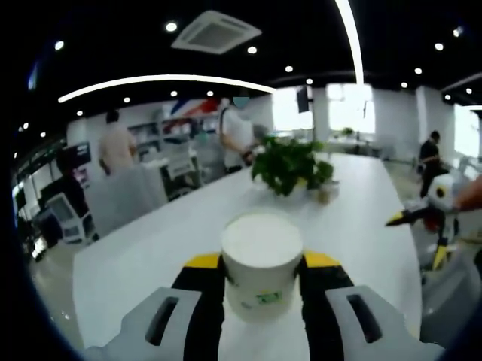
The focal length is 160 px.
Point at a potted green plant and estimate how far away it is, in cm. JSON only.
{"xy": [287, 165], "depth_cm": 58.8}
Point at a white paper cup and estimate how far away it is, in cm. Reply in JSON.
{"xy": [261, 244], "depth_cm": 8.6}
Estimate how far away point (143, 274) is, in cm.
35.2
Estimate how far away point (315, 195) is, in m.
0.736
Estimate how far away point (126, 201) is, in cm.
65.9
